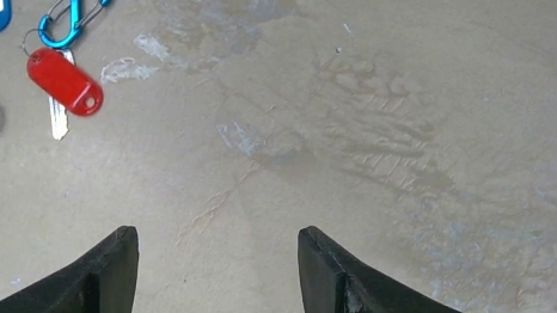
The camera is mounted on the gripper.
Which of the small silver key at x=60, y=122 or the blue clip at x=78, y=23 would a wiper moving upward from the image's bottom border reach sooner?

The small silver key.

Which direction of camera yaw, left or right, would bring the small silver key at x=60, y=122 closer to the middle of the image?

Left.

